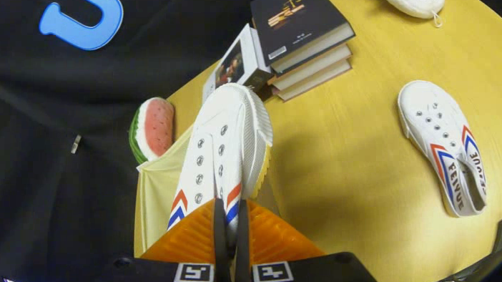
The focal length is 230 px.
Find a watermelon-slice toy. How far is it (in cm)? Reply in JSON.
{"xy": [153, 128], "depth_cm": 67.9}
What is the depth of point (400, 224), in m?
0.233
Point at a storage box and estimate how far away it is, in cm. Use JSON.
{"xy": [156, 191], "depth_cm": 43.3}
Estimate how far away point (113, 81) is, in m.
0.878
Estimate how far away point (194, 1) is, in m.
0.677
